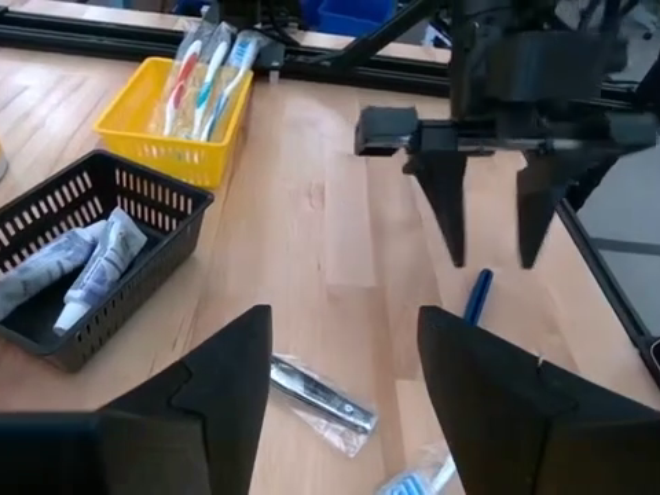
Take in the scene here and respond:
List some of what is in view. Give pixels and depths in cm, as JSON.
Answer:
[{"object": "razor", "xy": [477, 297], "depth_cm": 35.3}]

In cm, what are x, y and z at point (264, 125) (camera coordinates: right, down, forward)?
(-7.5, -13.8, 50.3)

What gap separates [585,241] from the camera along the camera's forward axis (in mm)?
438

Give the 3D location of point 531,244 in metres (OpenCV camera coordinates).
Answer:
(0.128, -0.002, 0.290)

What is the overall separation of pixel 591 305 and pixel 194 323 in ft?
1.047

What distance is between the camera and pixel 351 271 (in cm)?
36.2

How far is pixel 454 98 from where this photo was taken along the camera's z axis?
28.5 centimetres

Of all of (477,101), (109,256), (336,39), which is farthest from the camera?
(336,39)

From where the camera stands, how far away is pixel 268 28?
0.640m

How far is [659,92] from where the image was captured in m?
0.643

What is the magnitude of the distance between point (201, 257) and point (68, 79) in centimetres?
34.7

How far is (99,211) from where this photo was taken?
1.144 feet

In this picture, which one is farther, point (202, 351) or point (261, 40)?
point (261, 40)

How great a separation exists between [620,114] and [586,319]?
16.9cm

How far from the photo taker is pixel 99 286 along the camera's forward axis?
28.1 cm

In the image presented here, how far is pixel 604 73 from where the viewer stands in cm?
22.7

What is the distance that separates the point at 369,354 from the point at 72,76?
1.613 ft

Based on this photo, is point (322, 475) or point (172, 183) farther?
point (172, 183)
